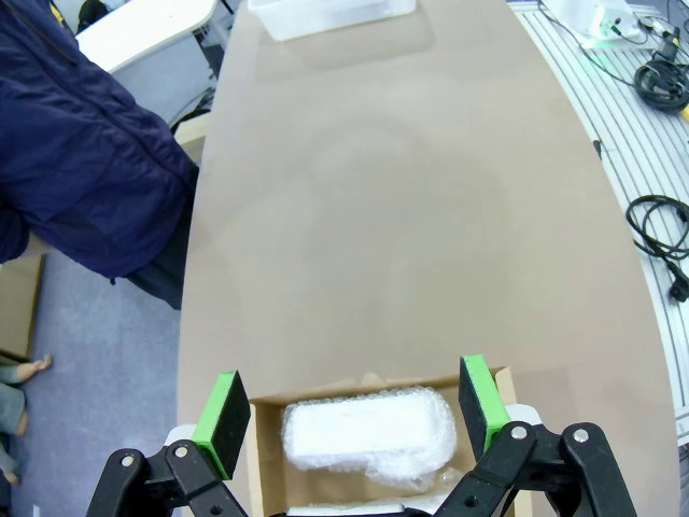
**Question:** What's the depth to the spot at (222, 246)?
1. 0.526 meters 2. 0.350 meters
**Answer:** 1

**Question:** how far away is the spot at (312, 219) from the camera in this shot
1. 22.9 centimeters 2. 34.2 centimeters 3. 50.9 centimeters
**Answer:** 3

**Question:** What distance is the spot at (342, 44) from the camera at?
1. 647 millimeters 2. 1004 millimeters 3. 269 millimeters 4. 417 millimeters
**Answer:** 1

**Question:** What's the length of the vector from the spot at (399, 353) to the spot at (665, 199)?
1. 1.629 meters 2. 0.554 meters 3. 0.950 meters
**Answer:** 2

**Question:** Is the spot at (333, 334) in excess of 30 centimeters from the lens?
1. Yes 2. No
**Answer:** 1

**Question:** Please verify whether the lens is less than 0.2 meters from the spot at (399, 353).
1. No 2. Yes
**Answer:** 1

